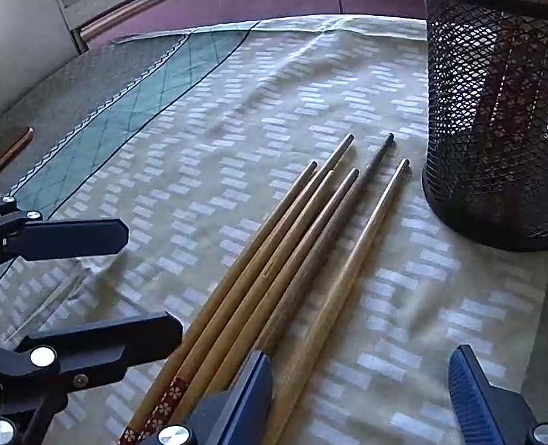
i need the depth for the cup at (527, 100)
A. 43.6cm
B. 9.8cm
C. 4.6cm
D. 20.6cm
B.
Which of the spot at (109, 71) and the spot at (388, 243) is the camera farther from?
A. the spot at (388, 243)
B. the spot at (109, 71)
B.
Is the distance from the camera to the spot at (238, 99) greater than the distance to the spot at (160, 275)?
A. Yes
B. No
A.
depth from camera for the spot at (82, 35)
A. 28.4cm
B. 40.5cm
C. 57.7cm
C.
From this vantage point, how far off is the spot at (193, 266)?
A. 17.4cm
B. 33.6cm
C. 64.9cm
A.
